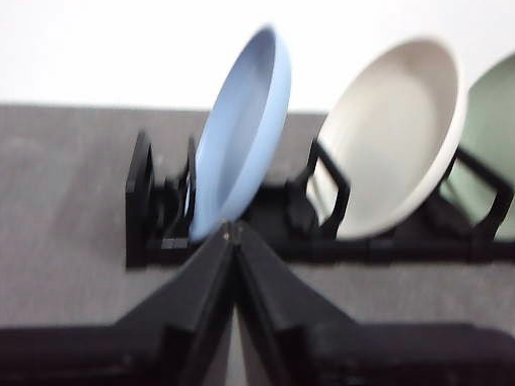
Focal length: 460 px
From the lens, the blue plate located at (243,133) is about 0.477m away.
The yellow plate located at (395,136) lies to the gripper's right.
Ignoring sideways offset, the yellow plate located at (395,136) is ahead of the fingertips along the approach axis by 0.321m.
